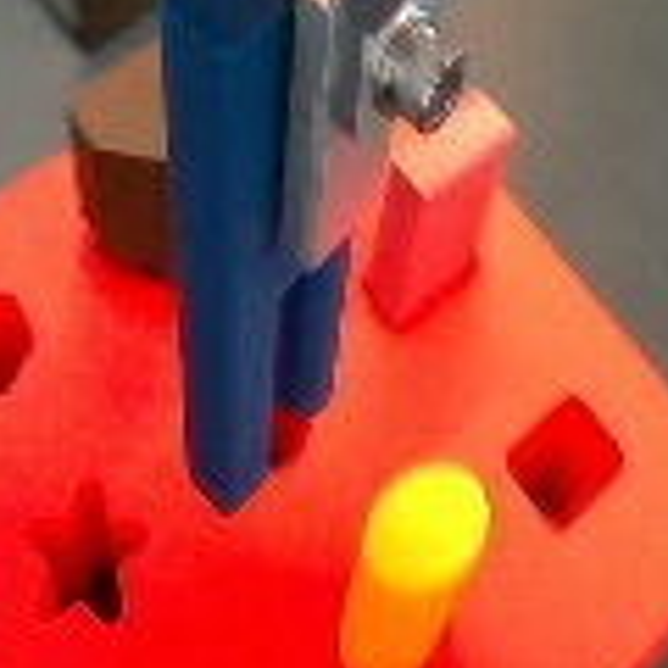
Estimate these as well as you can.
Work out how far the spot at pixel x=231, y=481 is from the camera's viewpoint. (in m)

0.183m

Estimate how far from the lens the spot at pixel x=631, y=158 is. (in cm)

43.3cm

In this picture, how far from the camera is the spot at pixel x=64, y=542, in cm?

27.1cm

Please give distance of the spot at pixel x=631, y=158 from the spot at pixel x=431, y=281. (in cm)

17.1cm

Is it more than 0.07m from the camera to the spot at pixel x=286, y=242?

Yes

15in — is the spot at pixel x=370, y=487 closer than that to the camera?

Yes

